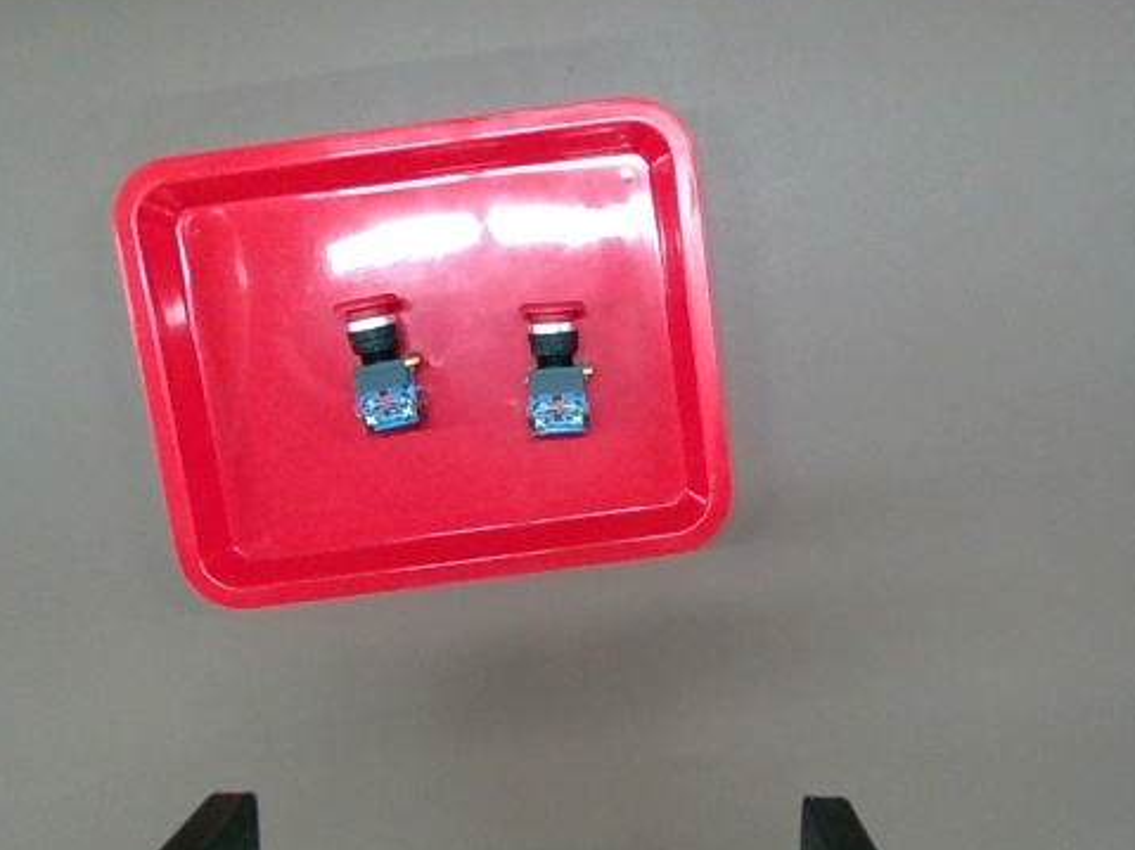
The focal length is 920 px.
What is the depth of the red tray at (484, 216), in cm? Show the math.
Actual size ≈ 33.0 cm
Opposite edges: (146, 392), (712, 316)
Size in the image = sqrt((712 - 146)^2 + (392 - 316)^2) = 571 px
Distance from the camera = focal length * actual size / size in the image = 920 * 33.0 / 571 = 53.2 cm
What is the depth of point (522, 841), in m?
0.60
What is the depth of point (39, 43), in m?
0.53
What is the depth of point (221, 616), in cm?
57.6
